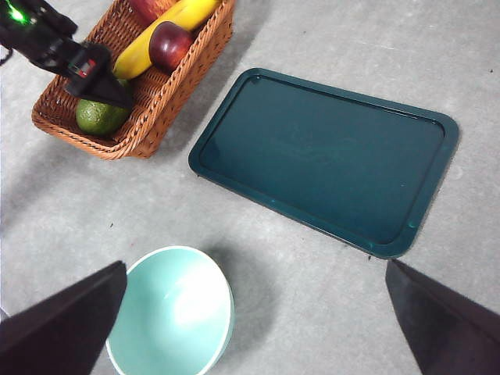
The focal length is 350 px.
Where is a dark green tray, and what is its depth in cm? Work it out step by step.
Location: (328, 155)
Endpoints: (223, 100), (434, 197)
Size in the image = √((434 - 223)² + (197 - 100)²) = 232 px
Real size ≈ 27.4 cm
Distance = focal length · real size / size in the image = 350 · 27.4 / 232 = 41.3 cm
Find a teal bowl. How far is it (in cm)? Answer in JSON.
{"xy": [168, 312], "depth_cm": 36.6}
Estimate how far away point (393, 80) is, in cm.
40.6
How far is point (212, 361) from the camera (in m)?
0.284
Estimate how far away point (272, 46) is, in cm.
48.5
